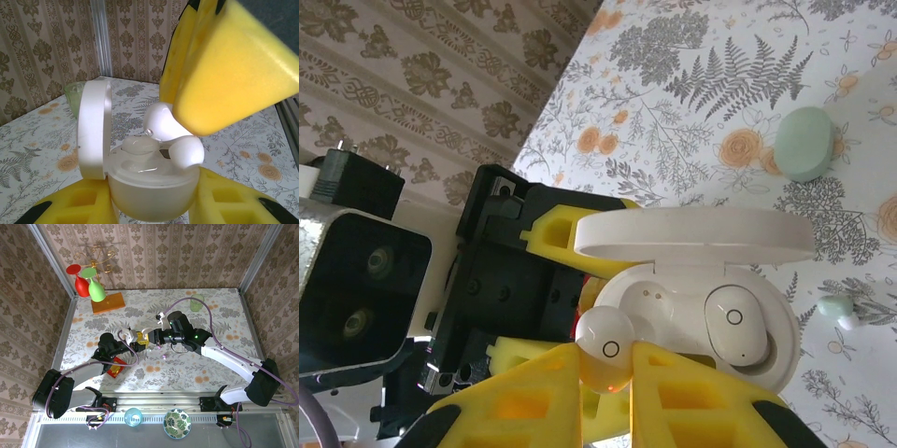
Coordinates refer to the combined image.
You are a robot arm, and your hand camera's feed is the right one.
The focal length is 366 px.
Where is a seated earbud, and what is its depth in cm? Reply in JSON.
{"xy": [736, 326], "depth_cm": 9.6}
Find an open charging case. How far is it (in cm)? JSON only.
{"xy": [672, 285], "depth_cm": 10.6}
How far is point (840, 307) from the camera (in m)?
0.249
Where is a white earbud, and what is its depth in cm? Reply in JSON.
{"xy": [605, 338], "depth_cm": 8.7}
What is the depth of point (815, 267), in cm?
27.9
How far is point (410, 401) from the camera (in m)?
0.343
